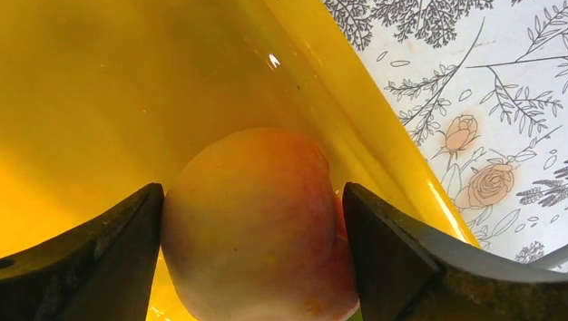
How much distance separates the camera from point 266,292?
0.120 m

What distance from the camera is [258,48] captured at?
6.29 inches

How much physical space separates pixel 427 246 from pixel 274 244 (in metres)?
0.047

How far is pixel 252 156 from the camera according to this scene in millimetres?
130

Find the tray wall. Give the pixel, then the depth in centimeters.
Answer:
[50, 59], 14.6 centimeters

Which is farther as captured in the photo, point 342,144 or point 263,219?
point 342,144

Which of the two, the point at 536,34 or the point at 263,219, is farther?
the point at 536,34

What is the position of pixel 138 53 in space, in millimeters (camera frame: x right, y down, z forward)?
(-58, -43, 152)

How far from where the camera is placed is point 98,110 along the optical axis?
158 mm

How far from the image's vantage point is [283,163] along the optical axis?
0.424 ft

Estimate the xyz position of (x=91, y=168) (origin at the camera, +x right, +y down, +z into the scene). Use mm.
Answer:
(-86, 3, 169)

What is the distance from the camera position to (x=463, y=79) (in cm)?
18.9

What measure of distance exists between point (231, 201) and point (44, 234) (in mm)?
113

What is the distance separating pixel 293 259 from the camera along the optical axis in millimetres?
121

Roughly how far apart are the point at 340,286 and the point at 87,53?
0.128m

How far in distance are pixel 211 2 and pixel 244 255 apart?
96mm

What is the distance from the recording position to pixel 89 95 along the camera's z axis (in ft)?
0.509

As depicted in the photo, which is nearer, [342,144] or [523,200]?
[342,144]
